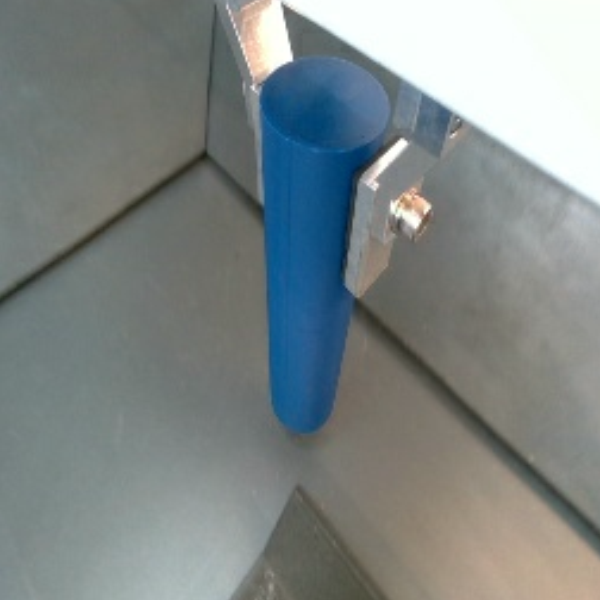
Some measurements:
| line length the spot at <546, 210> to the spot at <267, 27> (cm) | 20.6 |
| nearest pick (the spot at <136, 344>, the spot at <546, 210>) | spot at <546, 210> |
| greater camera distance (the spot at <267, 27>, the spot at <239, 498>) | spot at <239, 498> |
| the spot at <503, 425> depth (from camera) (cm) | 25.0 |
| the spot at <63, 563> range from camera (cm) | 21.4 |
